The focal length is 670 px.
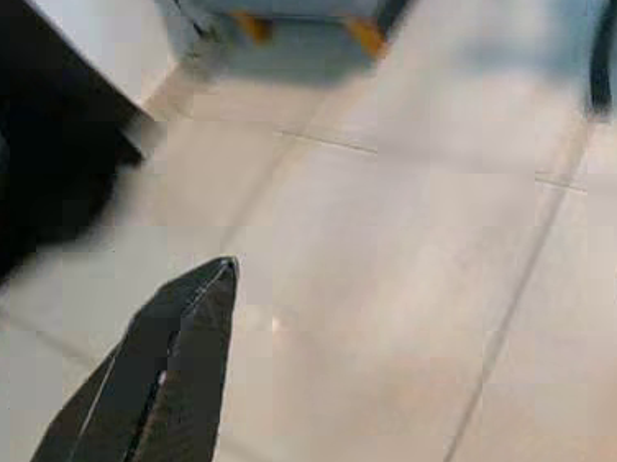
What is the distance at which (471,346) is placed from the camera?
861mm

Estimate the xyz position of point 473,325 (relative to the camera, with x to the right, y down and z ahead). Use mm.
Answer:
(220, 125, 874)

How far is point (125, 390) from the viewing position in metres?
0.081

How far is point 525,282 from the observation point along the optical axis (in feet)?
2.842

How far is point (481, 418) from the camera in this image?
32.13 inches

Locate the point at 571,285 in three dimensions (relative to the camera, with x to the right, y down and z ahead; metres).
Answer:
(0.342, 0.072, 0.836)

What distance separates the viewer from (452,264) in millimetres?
929

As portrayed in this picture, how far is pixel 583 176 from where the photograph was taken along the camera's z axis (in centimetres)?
89.9

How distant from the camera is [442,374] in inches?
33.95

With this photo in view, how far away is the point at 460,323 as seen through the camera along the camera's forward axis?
34.72 inches

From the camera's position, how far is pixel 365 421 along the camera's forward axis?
88.0 cm

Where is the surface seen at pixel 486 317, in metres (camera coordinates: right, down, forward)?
(0.237, 0.114, 0.870)
